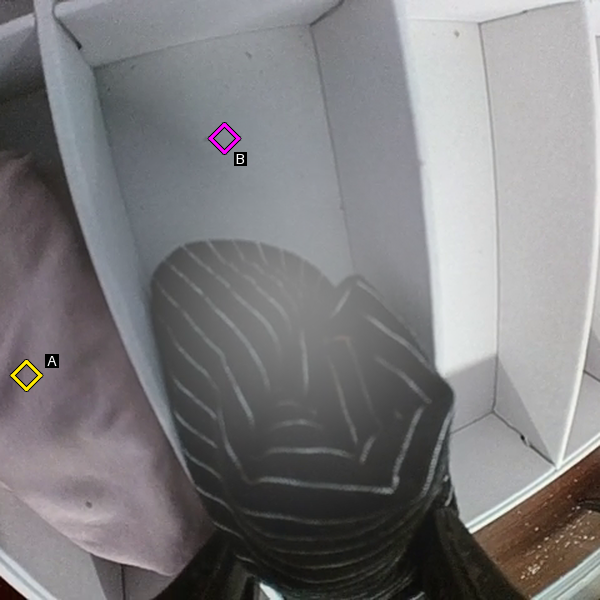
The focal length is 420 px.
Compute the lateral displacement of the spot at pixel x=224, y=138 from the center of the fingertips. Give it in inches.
left 1.2
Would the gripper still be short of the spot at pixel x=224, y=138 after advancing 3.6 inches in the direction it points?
no
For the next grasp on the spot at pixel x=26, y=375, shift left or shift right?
left
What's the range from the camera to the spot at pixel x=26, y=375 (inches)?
2.5
